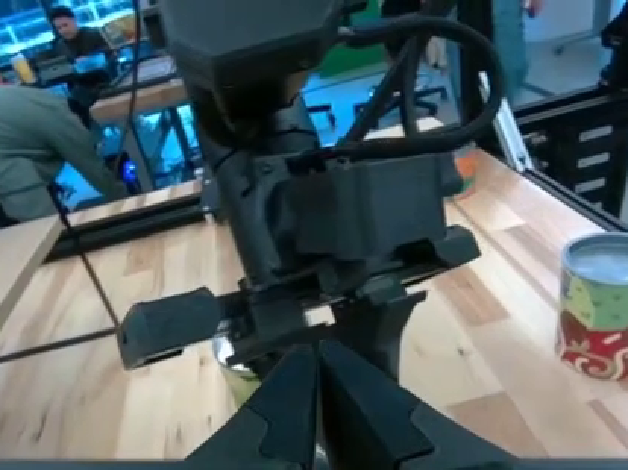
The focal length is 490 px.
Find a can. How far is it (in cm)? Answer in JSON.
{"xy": [618, 264], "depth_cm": 34.1}
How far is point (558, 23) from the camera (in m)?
3.69
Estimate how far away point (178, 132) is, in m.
3.04
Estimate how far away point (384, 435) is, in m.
0.07
